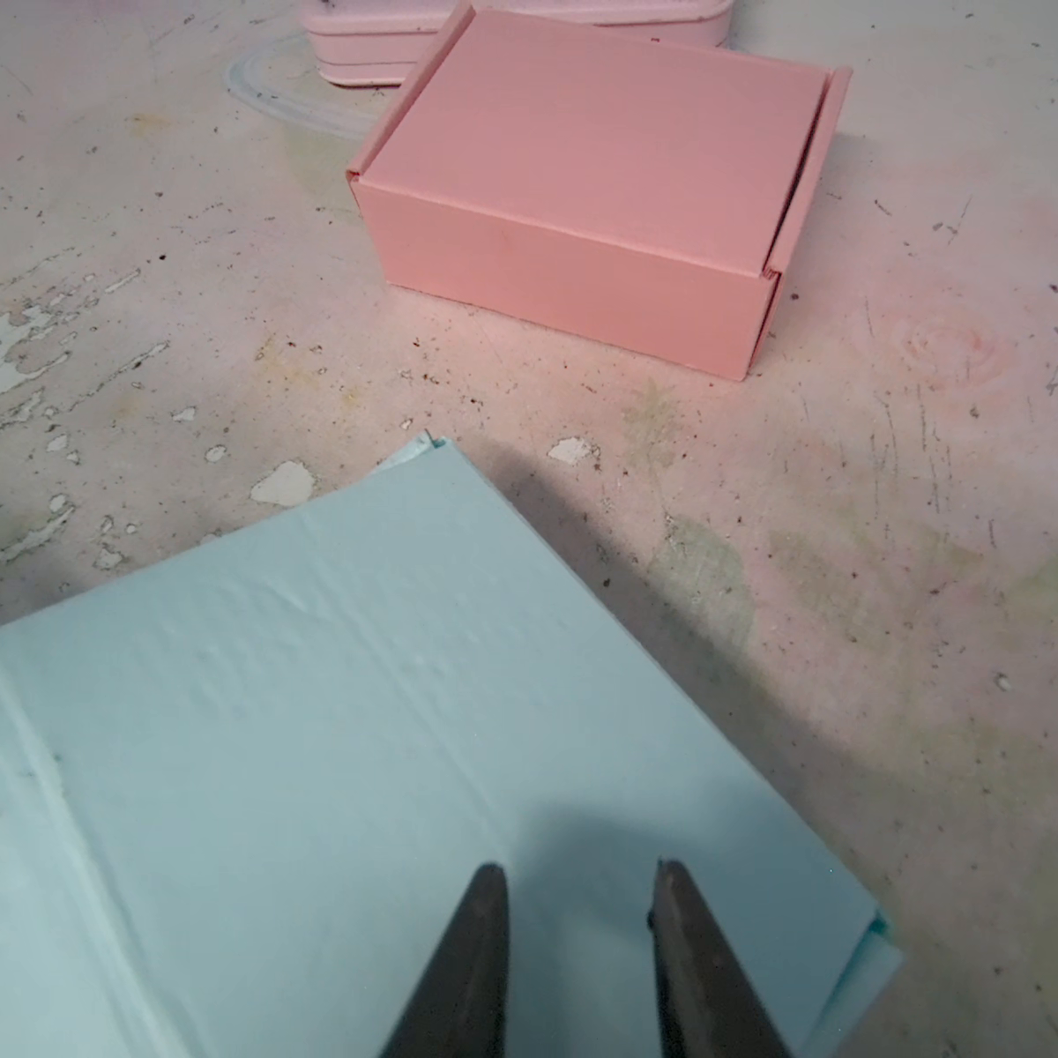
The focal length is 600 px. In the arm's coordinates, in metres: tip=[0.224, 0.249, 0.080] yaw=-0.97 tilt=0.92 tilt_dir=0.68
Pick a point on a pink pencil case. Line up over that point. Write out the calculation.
Pink pencil case: pixel (372, 38)
Where the gripper would land: (571, 892)
Error right in the picture ≈ -0.095 m
Error up in the picture ≈ 0.329 m
Picture right, in the arm's axes = (cos(yaw), sin(yaw)) = (cos(-0.97), sin(-0.97)) = (0.565, -0.825)
Picture up, in the arm's axes = (-sin(yaw), cos(yaw)) = (0.825, 0.565)
Move = error right · picture right + error up · picture up = -0.095 · (0.565, -0.825) + 0.329 · (0.825, 0.565) = (0.218, 0.264) m
Target = tip + move = (0.224, 0.249) + (0.218, 0.264) = (0.442, 0.513) m
Distance to move = √(0.218² + 0.264²) = 0.342 m
Lined up to begin with (within 0.02 m)? 0.342 ≥ 0.02, so no
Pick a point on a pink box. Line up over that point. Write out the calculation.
Pink box: pixel (584, 174)
Where the gripper would land: (571, 892)
Error right in the picture ≈ 0.004 m
Error up in the picture ≈ 0.199 m
Picture right, in the arm's axes = (cos(yaw), sin(yaw)) = (cos(-0.97), sin(-0.97)) = (0.565, -0.825)
Picture up, in the arm's axes = (-sin(yaw), cos(yaw)) = (0.825, 0.565)
Move = error right · picture right + error up · picture up = 0.004 · (0.565, -0.825) + 0.199 · (0.825, 0.565) = (0.166, 0.109) m
Target = tip + move = (0.224, 0.249) + (0.166, 0.109) = (0.390, 0.358) m
Distance to move = √(0.166² + 0.109²) = 0.199 m
Lined up to begin with (within 0.02 m)? 0.199 ≥ 0.02, so no
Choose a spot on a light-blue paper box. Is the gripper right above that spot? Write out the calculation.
Light-blue paper box: pixel (130, 824)
Where the gripper would land: (571, 892)
Error right in the picture ≈ -0.069 m
Error up in the picture ≈ 0.009 m
Picture right, in the arm's axes = (cos(yaw), sin(yaw)) = (cos(-0.97), sin(-0.97)) = (0.565, -0.825)
Picture up, in the arm's axes = (-sin(yaw), cos(yaw)) = (0.825, 0.565)
Move = error right · picture right + error up · picture up = -0.069 · (0.565, -0.825) + 0.009 · (0.825, 0.565) = (-0.032, 0.062) m
Target = tip + move = (0.224, 0.249) + (-0.032, 0.062) = (0.192, 0.311) m
Distance to move = √((-0.032)² + 0.062²) = 0.070 m
Lined up (within 0.02 m)? 0.070 ≥ 0.02, so no
